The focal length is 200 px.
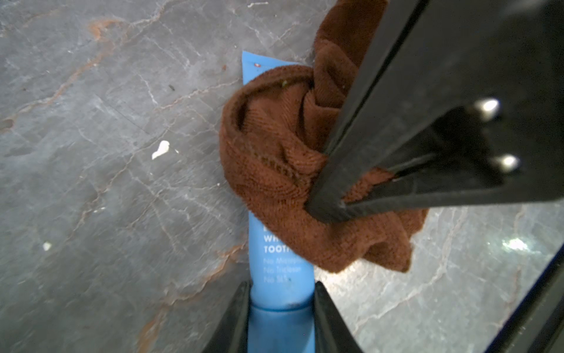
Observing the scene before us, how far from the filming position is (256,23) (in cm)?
13.7

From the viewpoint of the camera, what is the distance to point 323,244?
8.6 centimetres

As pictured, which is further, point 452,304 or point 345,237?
point 452,304

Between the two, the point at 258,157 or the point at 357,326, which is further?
the point at 357,326

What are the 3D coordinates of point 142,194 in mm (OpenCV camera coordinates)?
(-72, 8, 104)

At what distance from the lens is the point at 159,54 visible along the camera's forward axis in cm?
12.2

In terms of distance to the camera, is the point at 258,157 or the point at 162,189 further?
the point at 162,189

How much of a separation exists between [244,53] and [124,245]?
0.401 ft

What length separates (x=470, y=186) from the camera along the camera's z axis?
6.6 centimetres

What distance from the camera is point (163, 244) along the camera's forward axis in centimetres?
10.0

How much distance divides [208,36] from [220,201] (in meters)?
0.103

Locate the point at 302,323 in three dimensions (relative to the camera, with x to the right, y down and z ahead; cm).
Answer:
(0.8, 5.2, 7.6)

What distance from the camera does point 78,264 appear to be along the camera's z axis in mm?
93

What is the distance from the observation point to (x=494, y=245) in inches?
5.03

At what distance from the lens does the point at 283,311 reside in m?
0.076

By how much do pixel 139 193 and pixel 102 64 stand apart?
0.251 feet

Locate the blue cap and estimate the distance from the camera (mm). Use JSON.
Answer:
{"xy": [281, 323], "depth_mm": 74}

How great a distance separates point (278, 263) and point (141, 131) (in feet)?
0.330
